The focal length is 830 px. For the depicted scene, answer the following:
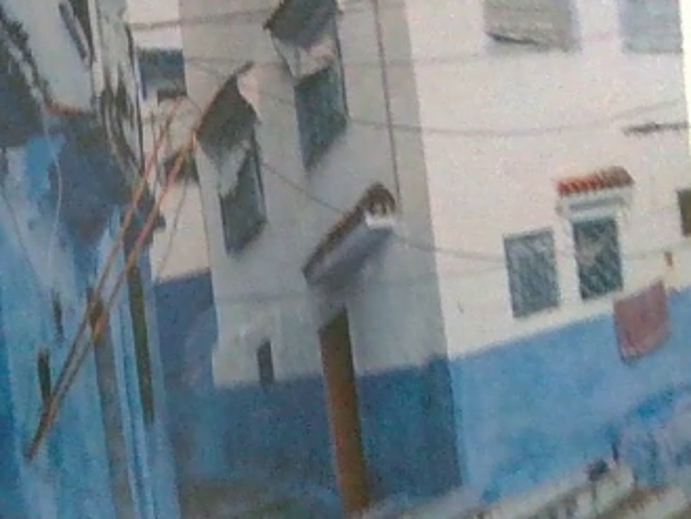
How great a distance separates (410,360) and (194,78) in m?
0.077

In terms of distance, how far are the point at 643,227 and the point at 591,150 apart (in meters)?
0.030

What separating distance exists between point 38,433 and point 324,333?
0.060 meters

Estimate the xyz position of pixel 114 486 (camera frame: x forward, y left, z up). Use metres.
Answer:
(0.146, 0.042, -0.041)

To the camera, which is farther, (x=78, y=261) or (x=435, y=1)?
(x=435, y=1)

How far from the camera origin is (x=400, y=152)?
7.07 inches

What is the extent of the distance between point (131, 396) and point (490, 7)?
0.118 m

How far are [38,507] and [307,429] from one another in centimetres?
5.6

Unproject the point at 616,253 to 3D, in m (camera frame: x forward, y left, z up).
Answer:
(0.223, -0.071, 0.001)

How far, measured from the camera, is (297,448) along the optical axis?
0.168 meters

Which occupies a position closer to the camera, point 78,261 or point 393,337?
point 78,261

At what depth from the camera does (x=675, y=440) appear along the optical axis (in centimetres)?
24.2

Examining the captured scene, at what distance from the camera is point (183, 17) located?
150 millimetres

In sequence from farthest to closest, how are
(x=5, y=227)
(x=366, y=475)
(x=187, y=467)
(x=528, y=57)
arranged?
(x=528, y=57) > (x=366, y=475) > (x=187, y=467) > (x=5, y=227)

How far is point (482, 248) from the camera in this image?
0.640 feet

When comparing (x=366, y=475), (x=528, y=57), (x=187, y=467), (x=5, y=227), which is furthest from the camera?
(x=528, y=57)

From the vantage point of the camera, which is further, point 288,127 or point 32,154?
point 288,127

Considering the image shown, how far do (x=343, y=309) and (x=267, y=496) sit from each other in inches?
1.63

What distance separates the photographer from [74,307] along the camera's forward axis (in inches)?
5.53

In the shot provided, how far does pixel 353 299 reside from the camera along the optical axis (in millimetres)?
175

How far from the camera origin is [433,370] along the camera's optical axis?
188 millimetres

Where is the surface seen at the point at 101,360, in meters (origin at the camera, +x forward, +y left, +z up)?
(0.144, 0.043, -0.018)

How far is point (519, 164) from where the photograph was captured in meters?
0.200
